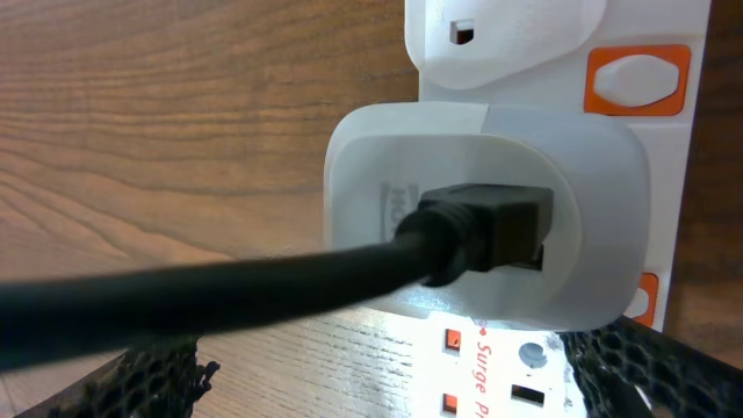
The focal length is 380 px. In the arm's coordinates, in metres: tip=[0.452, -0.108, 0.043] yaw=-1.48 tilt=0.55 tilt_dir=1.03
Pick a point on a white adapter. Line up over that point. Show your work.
White adapter: at (409, 149)
Where the gripper would land: (433, 283)
Gap right in the image ≈ 0.012 m, ignoring height (the point only appears left of the landing spot because of the viewpoint)
Gap up in the image ≈ 0.049 m
Image right, in the arm's axes = (cos(yaw), sin(yaw)) = (cos(-1.48), sin(-1.48)) = (0.091, -0.996)
Image up, in the arm's axes = (-sin(yaw), cos(yaw)) = (0.996, 0.091)
Move = gap right * image right + gap up * image up = 0.012 * (0.091, -0.996) + 0.049 * (0.996, 0.091) = (0.050, -0.007) m
New position = tip + move = (0.452, -0.108) + (0.050, -0.007) = (0.502, -0.115) m
Length of the move = sqrt(0.050^2 + (-0.007)^2) = 0.050 m
Lined up before moving (within 0.02 m)? 0.050 >= 0.02, so no
